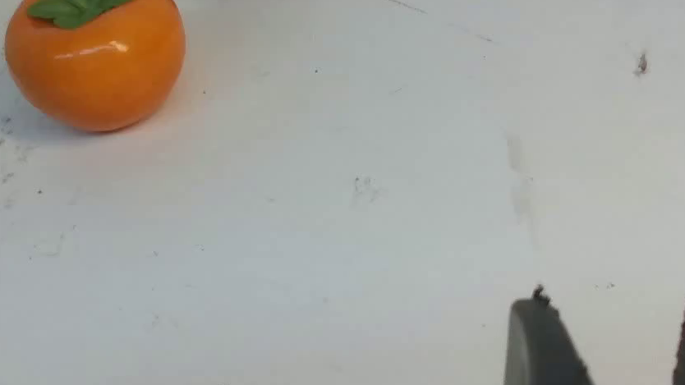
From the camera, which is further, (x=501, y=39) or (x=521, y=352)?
(x=501, y=39)

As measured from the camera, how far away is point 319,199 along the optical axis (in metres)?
0.34

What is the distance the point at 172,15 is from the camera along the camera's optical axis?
0.37m

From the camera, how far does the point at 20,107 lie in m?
0.40

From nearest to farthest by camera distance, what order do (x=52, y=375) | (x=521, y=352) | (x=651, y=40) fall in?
(x=521, y=352) → (x=52, y=375) → (x=651, y=40)

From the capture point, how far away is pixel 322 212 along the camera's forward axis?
0.34 metres

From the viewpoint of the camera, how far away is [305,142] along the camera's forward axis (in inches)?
14.64

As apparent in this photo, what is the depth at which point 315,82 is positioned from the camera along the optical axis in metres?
0.40

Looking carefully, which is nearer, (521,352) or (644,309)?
(521,352)

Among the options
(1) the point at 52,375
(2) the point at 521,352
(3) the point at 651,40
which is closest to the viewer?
(2) the point at 521,352

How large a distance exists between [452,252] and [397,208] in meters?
0.03

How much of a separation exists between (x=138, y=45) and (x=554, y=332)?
0.949 feet

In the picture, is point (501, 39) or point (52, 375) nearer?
point (52, 375)

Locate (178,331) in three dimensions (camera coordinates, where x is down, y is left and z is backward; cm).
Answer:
(5.5, 6.5, -29.6)

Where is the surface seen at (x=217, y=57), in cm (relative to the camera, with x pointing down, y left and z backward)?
(-7.8, 7.2, -42.4)

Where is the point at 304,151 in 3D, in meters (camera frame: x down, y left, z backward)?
(-0.020, 0.019, -0.368)

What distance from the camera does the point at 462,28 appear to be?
42.6 cm

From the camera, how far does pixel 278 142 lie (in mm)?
373

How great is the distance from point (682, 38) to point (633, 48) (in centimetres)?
2.7

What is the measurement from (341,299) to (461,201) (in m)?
0.07

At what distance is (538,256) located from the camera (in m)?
0.31

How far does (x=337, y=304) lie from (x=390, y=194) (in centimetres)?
6.6

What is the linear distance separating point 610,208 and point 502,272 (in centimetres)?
6.0
